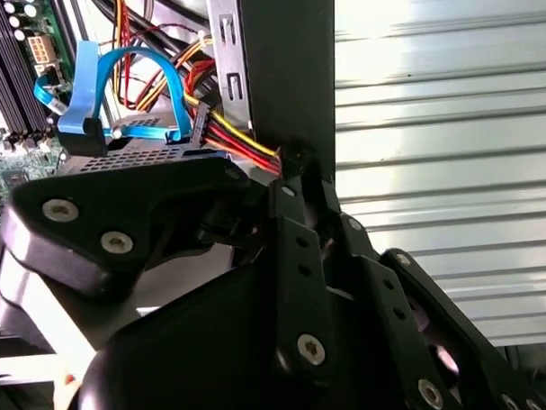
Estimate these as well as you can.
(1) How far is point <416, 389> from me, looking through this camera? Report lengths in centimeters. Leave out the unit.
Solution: 7
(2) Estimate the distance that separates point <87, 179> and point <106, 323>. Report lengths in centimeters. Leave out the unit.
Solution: 3
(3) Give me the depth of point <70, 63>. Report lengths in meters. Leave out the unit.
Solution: 0.29
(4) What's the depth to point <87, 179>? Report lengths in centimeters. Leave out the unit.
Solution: 8
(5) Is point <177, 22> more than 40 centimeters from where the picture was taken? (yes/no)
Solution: no
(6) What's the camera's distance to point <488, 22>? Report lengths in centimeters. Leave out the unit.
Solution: 29
